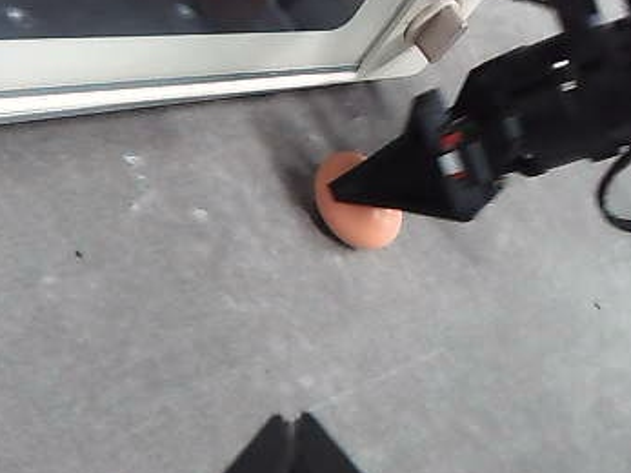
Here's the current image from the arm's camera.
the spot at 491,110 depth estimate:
40 centimeters
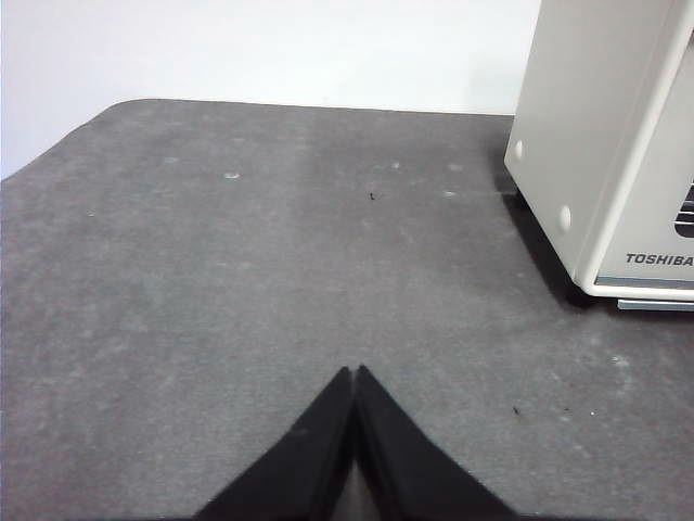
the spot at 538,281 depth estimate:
37 centimeters
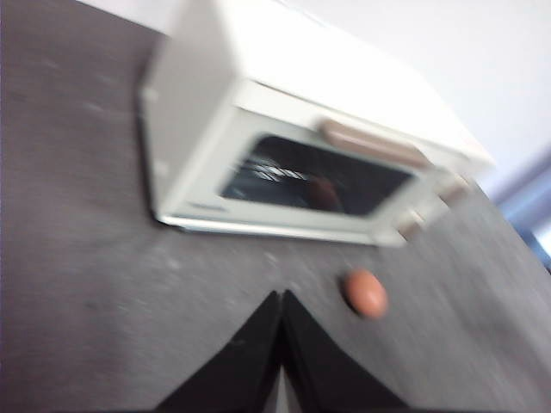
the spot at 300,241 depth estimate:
52 centimeters
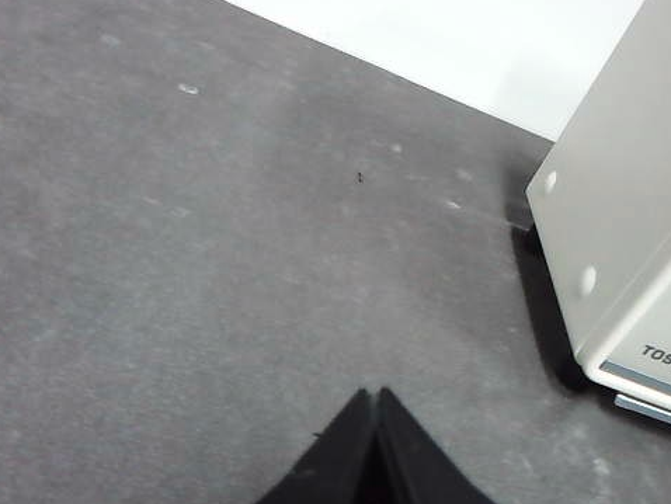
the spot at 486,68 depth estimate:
71 centimeters
